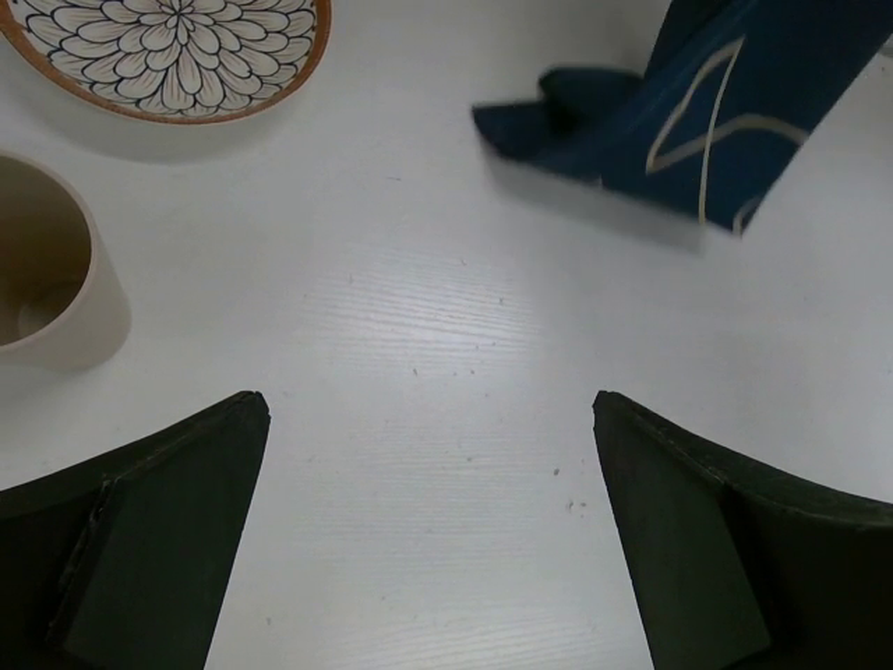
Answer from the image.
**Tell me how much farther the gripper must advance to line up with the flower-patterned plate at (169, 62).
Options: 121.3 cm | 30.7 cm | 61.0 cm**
30.7 cm

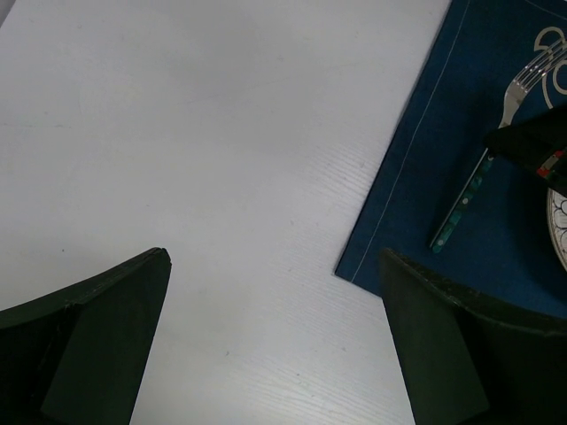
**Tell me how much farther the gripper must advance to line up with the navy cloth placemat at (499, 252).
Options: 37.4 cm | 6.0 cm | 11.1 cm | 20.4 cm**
11.1 cm

